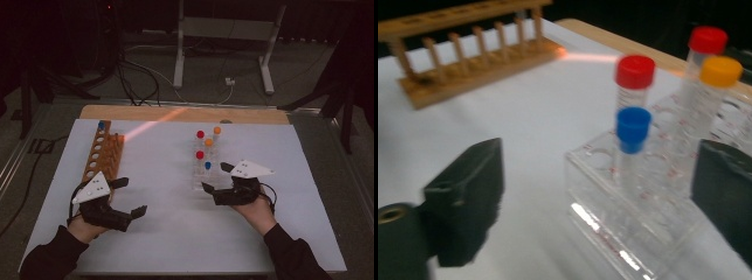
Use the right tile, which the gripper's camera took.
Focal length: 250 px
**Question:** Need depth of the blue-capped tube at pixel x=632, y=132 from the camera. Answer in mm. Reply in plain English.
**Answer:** Relative to the camera, the blue-capped tube at pixel x=632, y=132 sits at a depth of 113 millimetres.

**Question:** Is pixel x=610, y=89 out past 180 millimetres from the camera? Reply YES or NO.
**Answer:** YES

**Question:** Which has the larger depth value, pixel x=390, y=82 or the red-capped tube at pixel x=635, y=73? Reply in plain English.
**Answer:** Between the red-capped tube at pixel x=635, y=73 and pixel x=390, y=82, the one that lies farther from the camera is pixel x=390, y=82.

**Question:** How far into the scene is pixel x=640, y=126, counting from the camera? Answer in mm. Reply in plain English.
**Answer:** The range from the camera to pixel x=640, y=126 is 112 millimetres.

